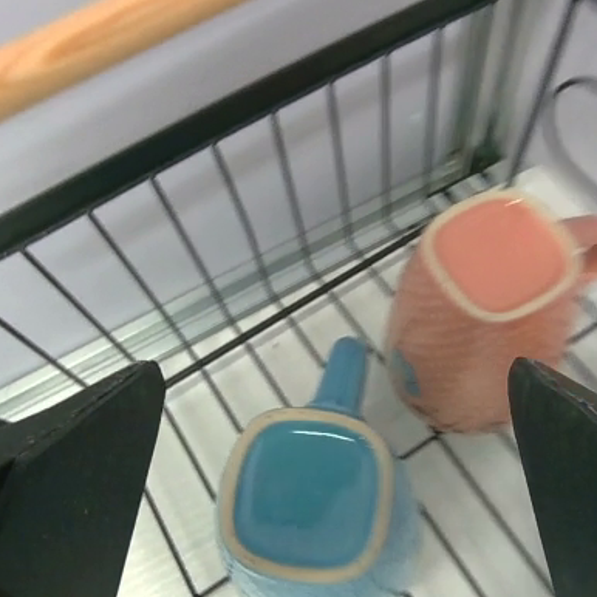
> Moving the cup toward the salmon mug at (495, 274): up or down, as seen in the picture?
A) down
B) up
B
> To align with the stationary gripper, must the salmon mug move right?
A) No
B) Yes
A
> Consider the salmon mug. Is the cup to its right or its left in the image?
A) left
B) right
A
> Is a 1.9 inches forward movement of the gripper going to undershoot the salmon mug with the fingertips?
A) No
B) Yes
B
